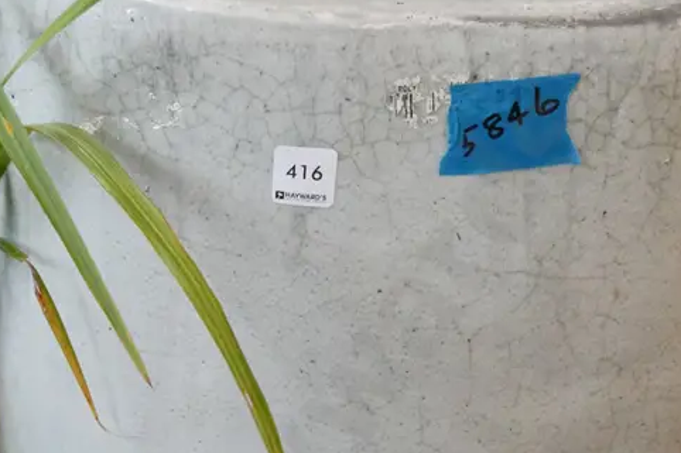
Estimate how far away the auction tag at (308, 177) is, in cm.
85.0
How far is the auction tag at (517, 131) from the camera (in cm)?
87.3
